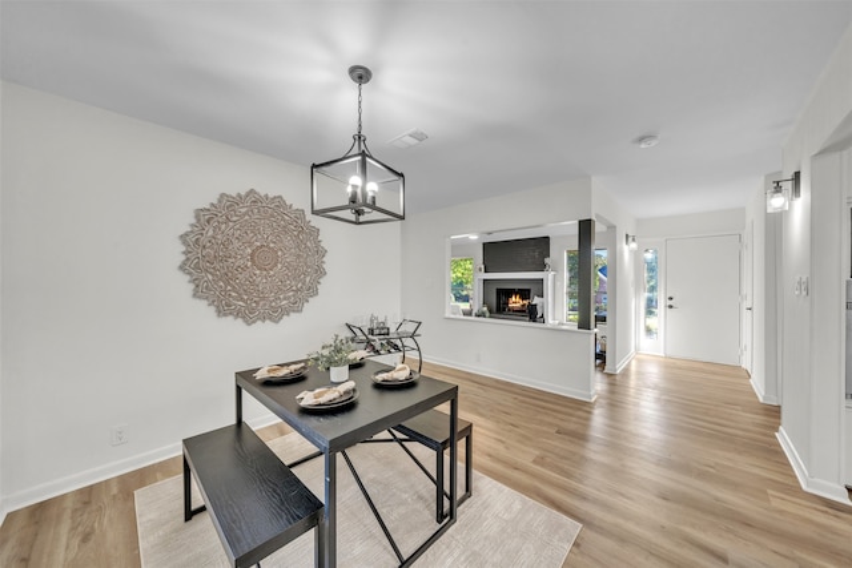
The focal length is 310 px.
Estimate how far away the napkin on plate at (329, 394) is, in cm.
150.4
